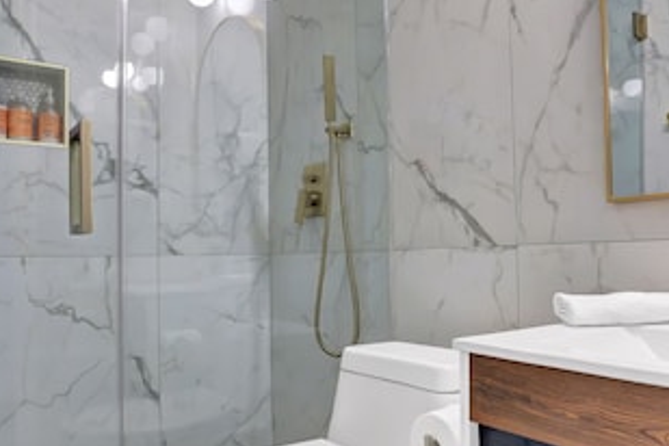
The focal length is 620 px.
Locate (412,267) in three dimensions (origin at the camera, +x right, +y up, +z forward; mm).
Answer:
(220, -125, 1705)

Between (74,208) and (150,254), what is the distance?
232 mm

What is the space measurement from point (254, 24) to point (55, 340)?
42.8 inches

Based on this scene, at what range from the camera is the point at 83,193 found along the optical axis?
1711mm

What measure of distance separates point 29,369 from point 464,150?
51.5 inches

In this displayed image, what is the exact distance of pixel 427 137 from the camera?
5.52 ft

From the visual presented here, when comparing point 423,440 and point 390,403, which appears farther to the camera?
point 390,403

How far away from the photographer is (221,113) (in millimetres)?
1934

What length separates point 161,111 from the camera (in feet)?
6.04

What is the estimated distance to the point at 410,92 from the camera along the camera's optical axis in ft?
5.74

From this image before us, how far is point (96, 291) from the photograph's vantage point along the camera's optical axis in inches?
69.1

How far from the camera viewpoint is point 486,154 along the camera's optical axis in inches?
59.0

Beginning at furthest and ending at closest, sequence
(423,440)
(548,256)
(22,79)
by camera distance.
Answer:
(22,79) > (548,256) > (423,440)

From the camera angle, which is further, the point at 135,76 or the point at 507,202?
the point at 135,76

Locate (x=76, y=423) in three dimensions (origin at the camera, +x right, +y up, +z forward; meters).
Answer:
(-0.71, -0.56, 1.75)

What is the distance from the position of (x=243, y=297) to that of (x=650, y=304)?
124 cm

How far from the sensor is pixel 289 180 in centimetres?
195

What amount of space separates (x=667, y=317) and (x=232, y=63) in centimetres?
142

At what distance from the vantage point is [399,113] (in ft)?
5.87

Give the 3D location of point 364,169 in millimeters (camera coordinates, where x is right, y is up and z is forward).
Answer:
(95, 153, 1849)

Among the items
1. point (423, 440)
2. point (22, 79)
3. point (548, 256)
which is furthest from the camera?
point (22, 79)

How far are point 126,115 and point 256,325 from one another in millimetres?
720

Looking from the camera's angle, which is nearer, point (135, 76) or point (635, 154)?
point (635, 154)
